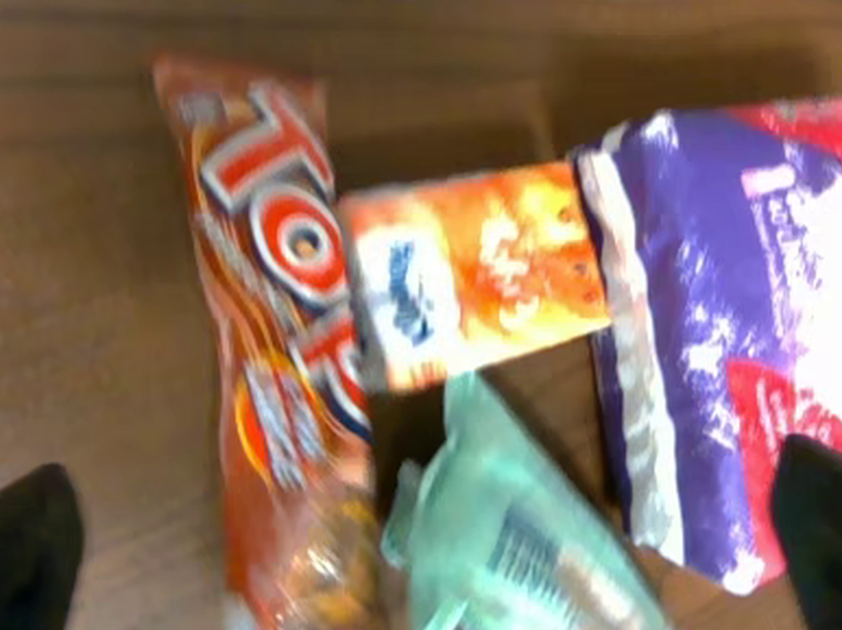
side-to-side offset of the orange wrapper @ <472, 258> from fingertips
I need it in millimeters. right by 17 millimeters
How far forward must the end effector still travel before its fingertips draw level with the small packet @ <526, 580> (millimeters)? 55 millimeters
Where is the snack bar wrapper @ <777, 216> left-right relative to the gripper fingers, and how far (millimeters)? right by 101 millimeters
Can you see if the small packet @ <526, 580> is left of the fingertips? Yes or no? no
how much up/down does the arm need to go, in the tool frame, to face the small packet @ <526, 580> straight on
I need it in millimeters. down by 77 millimeters
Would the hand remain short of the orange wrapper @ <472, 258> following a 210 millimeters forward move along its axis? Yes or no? no
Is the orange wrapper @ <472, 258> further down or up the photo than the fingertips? up
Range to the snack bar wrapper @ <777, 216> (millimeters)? 193 millimeters
